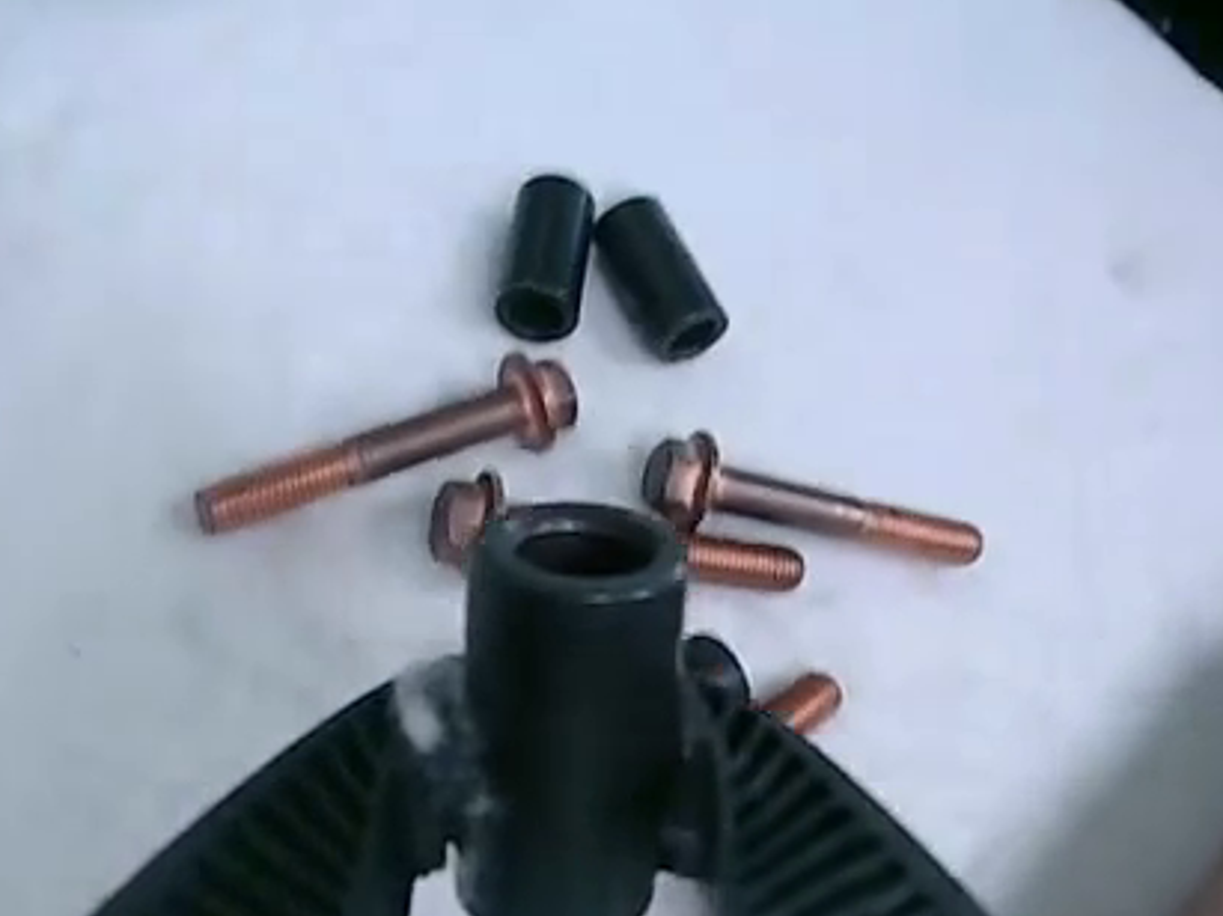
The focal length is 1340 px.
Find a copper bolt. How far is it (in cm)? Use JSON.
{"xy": [531, 405], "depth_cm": 25.9}
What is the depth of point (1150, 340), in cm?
34.5
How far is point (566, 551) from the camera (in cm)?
12.3
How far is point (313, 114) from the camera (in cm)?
30.4
